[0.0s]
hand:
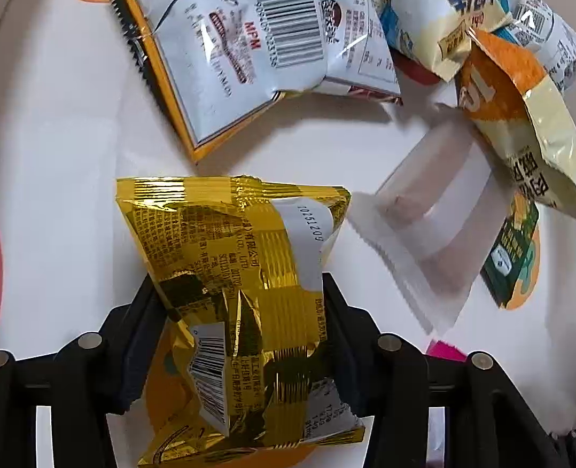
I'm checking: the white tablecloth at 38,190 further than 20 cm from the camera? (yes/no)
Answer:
no
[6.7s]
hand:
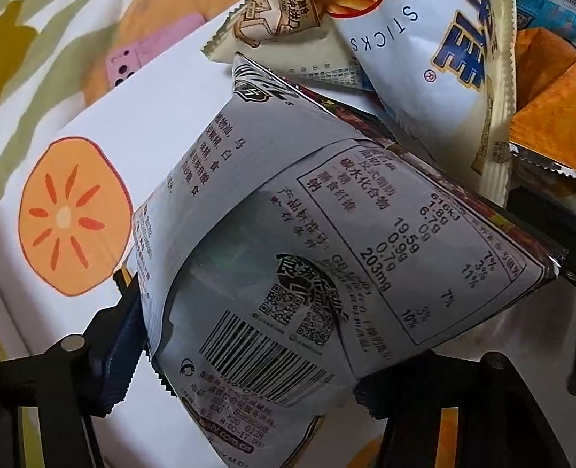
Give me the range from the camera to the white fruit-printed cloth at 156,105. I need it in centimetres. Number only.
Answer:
14
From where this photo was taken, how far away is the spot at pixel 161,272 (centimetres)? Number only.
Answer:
9
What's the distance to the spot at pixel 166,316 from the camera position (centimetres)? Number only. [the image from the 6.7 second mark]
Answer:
9
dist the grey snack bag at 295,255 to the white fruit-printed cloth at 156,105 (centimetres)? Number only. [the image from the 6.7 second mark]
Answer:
12
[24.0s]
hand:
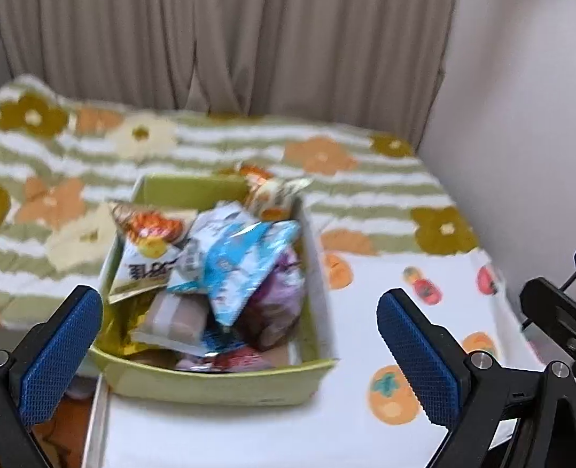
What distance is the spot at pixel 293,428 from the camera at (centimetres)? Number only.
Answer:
36
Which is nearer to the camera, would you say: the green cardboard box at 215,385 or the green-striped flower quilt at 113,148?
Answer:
green cardboard box
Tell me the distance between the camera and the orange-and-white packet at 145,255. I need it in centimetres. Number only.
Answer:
34
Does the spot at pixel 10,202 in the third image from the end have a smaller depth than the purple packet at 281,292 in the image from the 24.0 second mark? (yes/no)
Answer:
yes
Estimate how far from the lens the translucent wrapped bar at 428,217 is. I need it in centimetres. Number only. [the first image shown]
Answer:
14
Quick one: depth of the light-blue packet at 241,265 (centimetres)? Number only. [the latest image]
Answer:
31
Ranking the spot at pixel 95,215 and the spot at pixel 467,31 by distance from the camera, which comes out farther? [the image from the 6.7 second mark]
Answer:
spot at pixel 95,215
